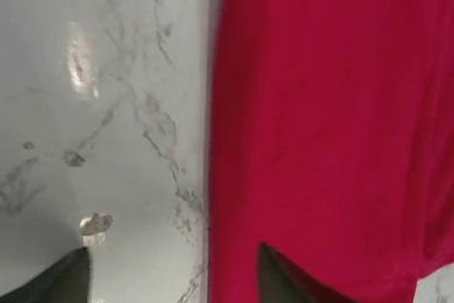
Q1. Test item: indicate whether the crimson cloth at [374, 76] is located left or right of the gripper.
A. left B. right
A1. B

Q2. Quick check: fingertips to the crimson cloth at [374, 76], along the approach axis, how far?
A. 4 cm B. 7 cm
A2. B

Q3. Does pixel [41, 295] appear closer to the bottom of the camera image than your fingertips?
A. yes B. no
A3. A

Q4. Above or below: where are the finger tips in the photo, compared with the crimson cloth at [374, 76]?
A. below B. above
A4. A

